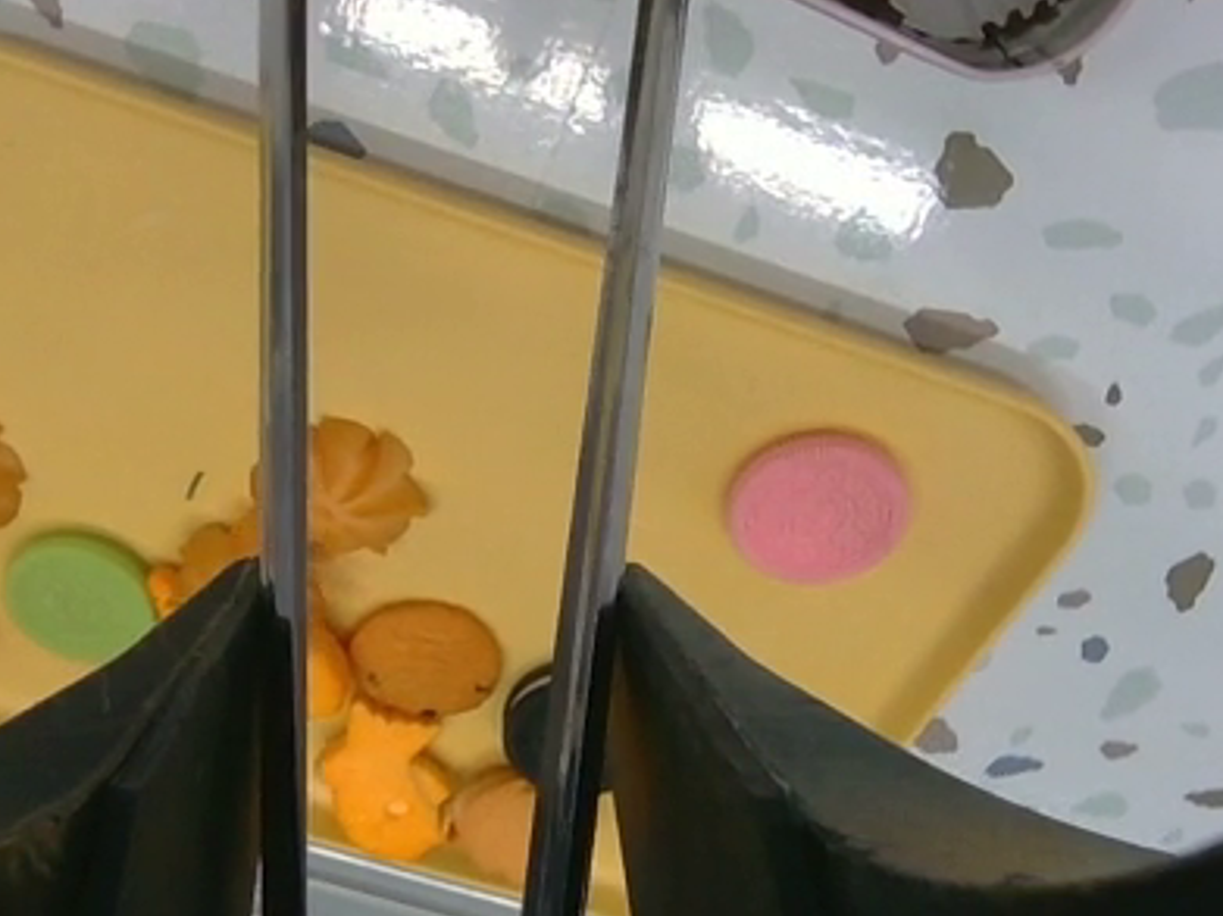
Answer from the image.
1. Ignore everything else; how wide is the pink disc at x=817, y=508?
44 mm.
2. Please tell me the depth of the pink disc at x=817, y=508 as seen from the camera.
306 mm.
